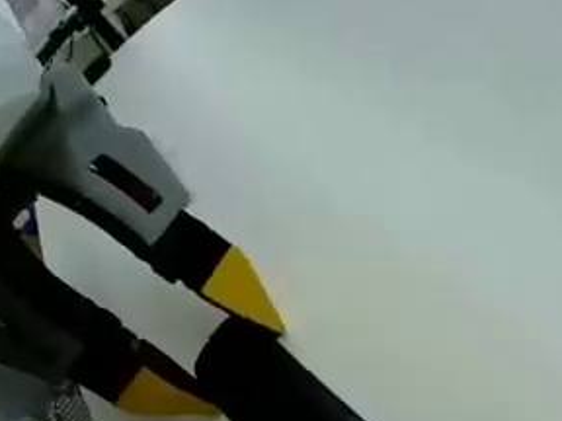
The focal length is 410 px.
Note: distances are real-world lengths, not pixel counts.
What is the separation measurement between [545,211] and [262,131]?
17.8cm

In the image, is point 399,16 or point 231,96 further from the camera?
point 231,96

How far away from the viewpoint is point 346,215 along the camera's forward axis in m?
0.193

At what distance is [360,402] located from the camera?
0.456 feet

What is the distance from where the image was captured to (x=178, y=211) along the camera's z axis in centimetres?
13.7

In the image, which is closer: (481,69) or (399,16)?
(481,69)

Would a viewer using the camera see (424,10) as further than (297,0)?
No

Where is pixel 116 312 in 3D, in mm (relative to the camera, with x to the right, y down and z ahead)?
(-107, 58, 243)

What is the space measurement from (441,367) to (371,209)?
0.081m

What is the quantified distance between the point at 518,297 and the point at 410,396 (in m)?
0.055

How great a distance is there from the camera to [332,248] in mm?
185

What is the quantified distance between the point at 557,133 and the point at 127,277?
25.9 cm

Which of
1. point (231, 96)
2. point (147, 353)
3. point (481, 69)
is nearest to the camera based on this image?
point (147, 353)

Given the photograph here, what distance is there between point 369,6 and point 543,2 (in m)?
0.137

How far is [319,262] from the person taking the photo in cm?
18.5

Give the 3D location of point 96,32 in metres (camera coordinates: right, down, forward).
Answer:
(-0.447, -0.438, 0.844)

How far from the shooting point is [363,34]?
28.5 centimetres

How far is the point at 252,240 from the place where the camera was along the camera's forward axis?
0.214 meters

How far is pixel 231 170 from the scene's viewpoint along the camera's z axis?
0.847 feet

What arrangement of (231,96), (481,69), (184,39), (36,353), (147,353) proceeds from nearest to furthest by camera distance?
(36,353)
(147,353)
(481,69)
(231,96)
(184,39)

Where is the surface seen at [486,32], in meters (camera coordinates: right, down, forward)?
(0.123, -0.125, 0.229)

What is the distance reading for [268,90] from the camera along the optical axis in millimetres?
295

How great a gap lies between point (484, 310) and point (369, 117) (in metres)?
0.129
